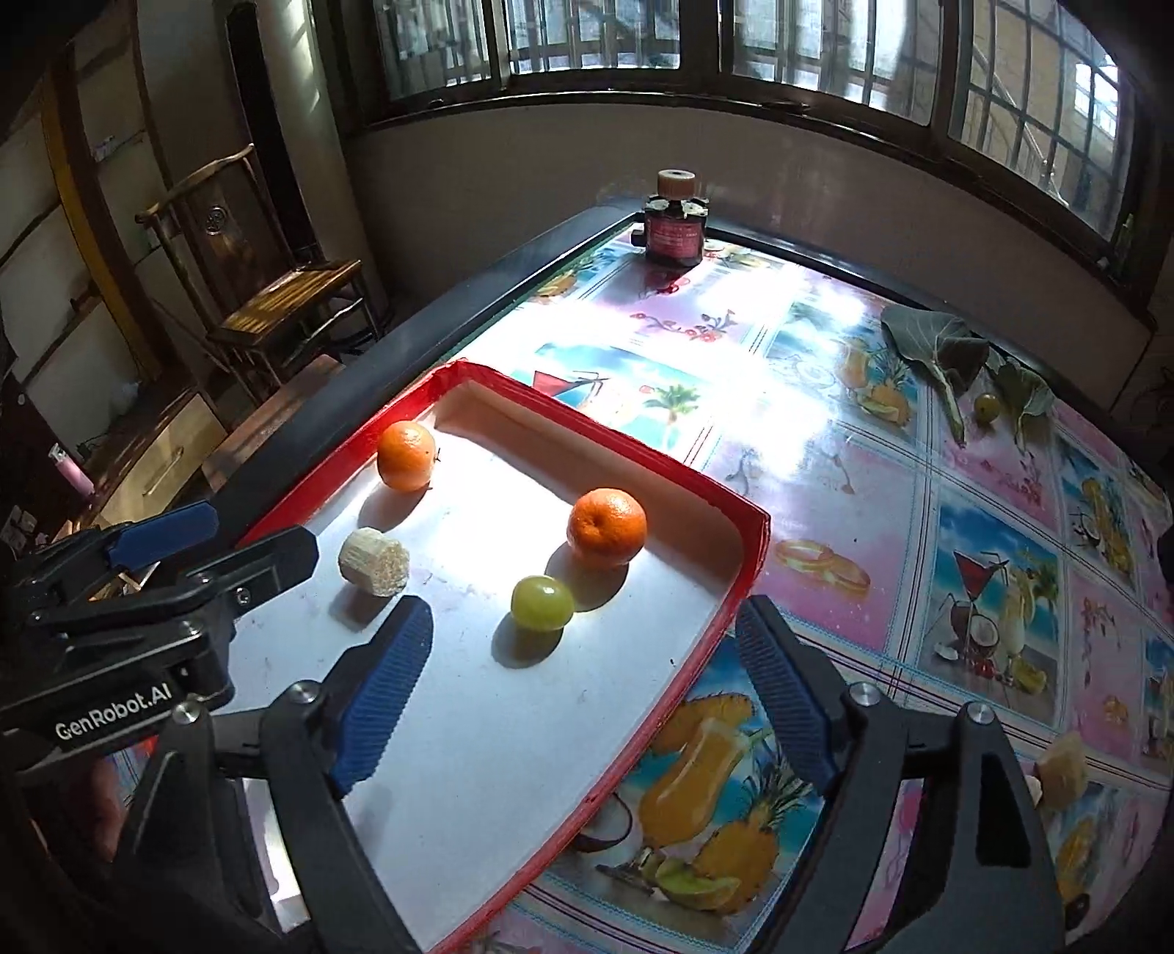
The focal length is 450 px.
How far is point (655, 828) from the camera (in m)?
0.137
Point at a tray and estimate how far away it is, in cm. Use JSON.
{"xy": [515, 737], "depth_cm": 16.1}
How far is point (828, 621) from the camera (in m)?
0.181
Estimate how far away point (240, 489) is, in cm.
24.7
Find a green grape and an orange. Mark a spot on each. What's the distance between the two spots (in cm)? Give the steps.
Green grape: pixel (540, 604), depth ≈ 17.6 cm
Orange: pixel (609, 525), depth ≈ 18.6 cm
Gap in the image plane ≈ 4.2 cm
Depth gap = 18.6 − 17.6 = 1.0 cm
Straight-line distance = √(gap in the image plane² + depth gap²) = √(4.2² + 1.0²) = 4.3 cm
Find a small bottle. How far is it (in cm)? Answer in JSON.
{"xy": [674, 213], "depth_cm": 34.5}
